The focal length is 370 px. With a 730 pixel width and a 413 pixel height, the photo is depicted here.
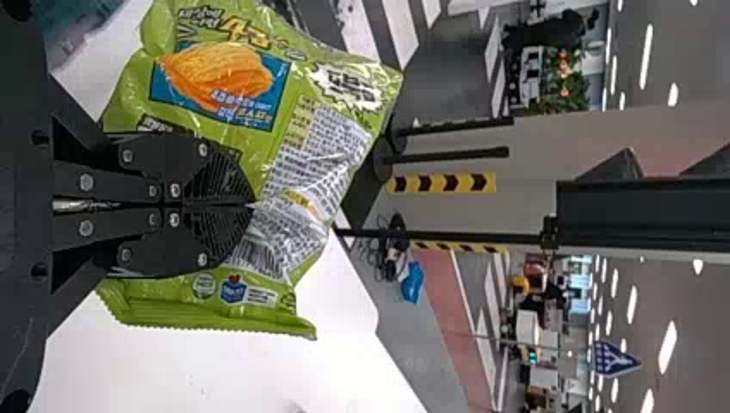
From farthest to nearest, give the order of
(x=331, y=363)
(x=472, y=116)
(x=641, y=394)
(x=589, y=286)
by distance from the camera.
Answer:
1. (x=589, y=286)
2. (x=641, y=394)
3. (x=472, y=116)
4. (x=331, y=363)

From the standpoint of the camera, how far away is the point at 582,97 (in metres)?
9.04

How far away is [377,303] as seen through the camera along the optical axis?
2.70 m

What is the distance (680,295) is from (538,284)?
169.42 inches

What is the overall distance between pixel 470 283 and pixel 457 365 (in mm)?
1178

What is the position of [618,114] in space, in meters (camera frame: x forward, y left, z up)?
(2.524, -1.730, 0.618)

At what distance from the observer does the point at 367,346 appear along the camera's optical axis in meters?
0.96

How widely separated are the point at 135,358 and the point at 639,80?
914.3 centimetres

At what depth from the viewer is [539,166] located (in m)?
2.42

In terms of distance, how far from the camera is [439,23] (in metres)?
4.05

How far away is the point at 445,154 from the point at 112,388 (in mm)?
2246

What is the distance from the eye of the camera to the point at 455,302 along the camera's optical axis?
4.62m

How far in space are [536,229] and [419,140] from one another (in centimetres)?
117.1

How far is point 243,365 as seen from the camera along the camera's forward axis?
1.949 feet

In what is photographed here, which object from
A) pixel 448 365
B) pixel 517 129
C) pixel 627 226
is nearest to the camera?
pixel 627 226

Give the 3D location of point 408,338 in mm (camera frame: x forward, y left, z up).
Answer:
(3240, -379, -1161)

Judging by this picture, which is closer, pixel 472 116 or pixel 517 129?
pixel 517 129

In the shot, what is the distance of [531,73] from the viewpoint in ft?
28.79

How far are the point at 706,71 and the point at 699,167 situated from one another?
404.7 cm

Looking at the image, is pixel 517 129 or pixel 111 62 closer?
pixel 111 62

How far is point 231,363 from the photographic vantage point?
573 millimetres

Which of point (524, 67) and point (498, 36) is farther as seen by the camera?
point (524, 67)

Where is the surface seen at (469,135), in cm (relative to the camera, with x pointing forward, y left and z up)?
(295.9, -82.4, 55.4)
